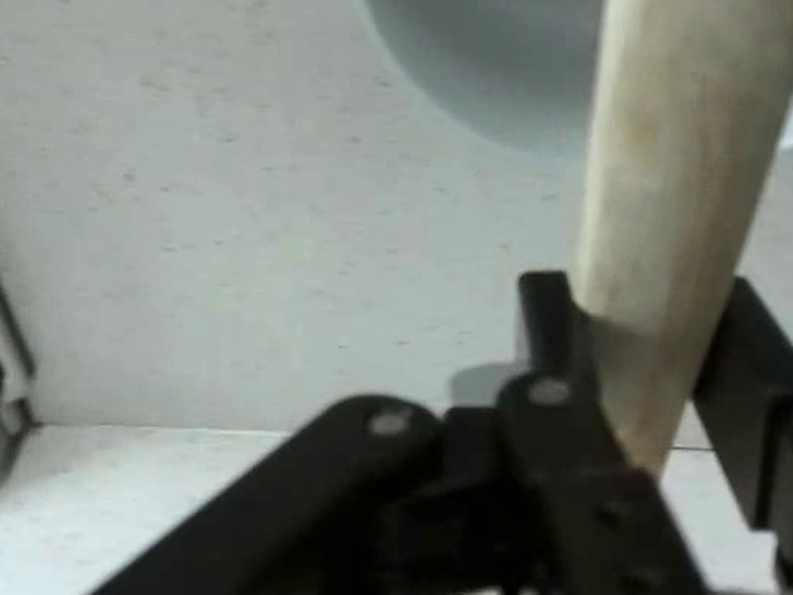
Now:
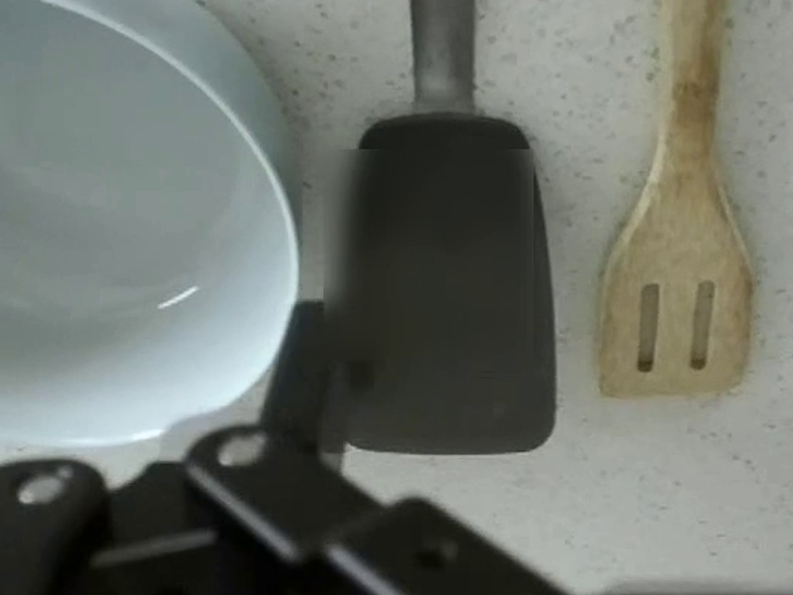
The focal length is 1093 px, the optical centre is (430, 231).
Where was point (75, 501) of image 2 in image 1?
on the gripper
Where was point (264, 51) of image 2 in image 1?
out of view
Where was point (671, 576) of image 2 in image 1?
out of view
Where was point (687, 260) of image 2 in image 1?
out of view
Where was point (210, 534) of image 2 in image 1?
on the gripper
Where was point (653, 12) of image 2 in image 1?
out of view
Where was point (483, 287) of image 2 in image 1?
out of view
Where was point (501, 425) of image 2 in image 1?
out of view
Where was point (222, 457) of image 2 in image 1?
on the gripper
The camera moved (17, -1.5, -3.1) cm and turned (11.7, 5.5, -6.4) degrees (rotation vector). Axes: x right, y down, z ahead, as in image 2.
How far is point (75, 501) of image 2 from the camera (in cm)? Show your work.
In image 1: it moves with the camera, so can't triangulate
Depth by eye ≈ 10.5 cm
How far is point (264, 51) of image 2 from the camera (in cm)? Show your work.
In image 1: out of view, so can't triangulate
Depth by eye ≈ 36.8 cm
